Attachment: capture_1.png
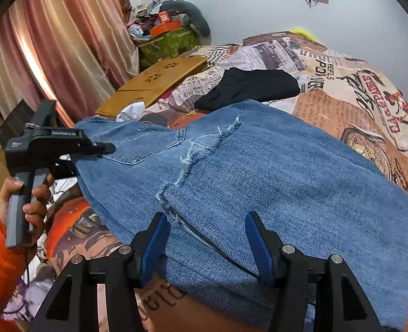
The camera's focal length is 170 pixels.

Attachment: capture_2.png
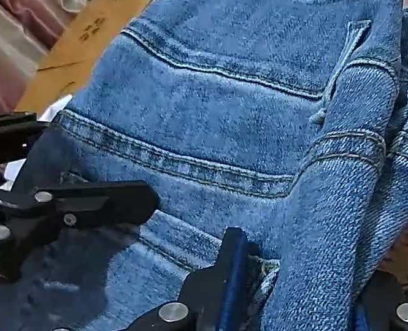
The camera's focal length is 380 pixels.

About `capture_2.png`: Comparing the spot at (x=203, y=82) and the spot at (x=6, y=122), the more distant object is the spot at (x=6, y=122).
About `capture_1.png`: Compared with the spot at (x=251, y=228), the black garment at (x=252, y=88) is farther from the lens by 30.9 cm.
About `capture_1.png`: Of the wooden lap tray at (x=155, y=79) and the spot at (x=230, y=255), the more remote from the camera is the wooden lap tray at (x=155, y=79).
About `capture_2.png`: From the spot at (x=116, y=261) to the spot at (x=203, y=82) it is 8.5 cm.
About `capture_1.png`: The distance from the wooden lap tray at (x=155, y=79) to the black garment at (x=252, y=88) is 46.3 cm.
